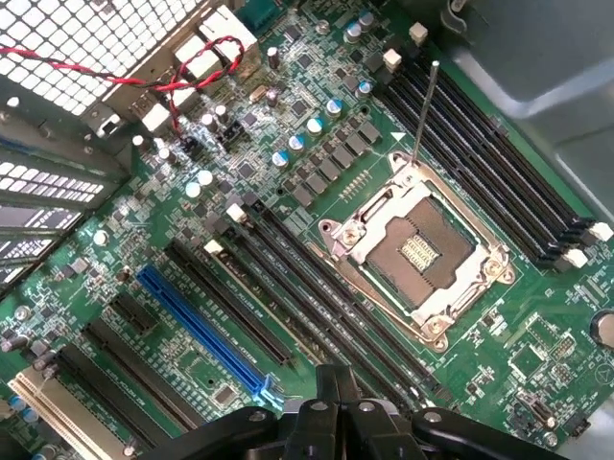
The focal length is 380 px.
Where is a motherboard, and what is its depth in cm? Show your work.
Position in the image: (291, 244)
Edges: (76, 231), (595, 220)
Size in pixels = √((595 - 76)² + (231 - 220)²) = 519 px
True size ≈ 29.0 cm
Distance = focal length · true size / size in pixels = 380 · 29.0 / 519 = 21.2 cm
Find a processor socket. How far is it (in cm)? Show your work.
Position in the image: (416, 243)
Edges: (367, 202), (470, 307)
Size in pixels = √((470 - 367)² + (307 - 202)²) = 147 px
True size ≈ 8.4 cm
Distance = focal length · true size / size in pixels = 380 · 8.4 / 147 = 21.7 cm
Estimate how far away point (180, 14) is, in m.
0.168
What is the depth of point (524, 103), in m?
0.207
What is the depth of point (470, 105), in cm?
21.4
